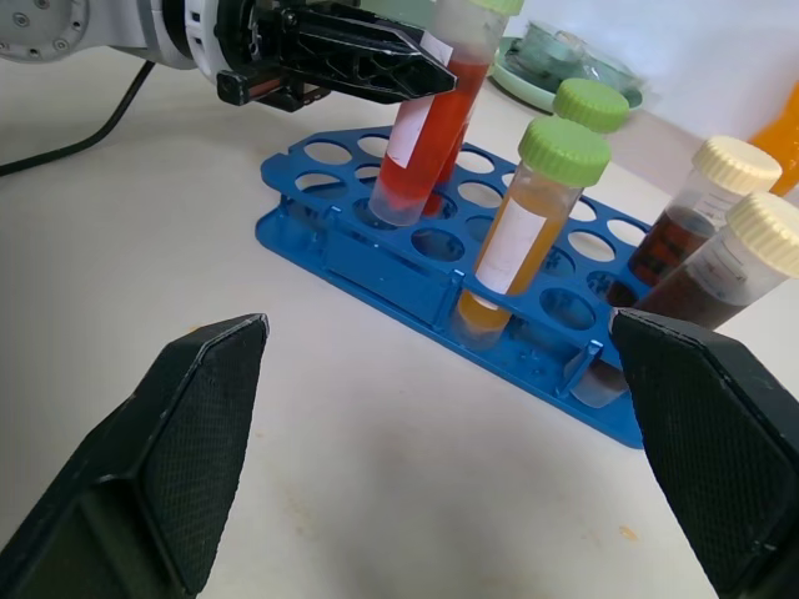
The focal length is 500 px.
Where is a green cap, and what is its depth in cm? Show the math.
Location: (558, 149)
Edge pixels: (525, 132), (604, 171)
Size in the image = √((604 - 525)² + (171 - 132)²) = 88 px
Actual size ≈ 3.2 cm
Depth = focal length · actual size / size in the image = 500 · 3.2 / 88 = 18.2 cm
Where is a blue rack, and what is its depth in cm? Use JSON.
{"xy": [412, 271], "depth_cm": 24.0}
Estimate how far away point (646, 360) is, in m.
0.087
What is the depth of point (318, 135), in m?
0.292
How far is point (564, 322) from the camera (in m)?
0.234
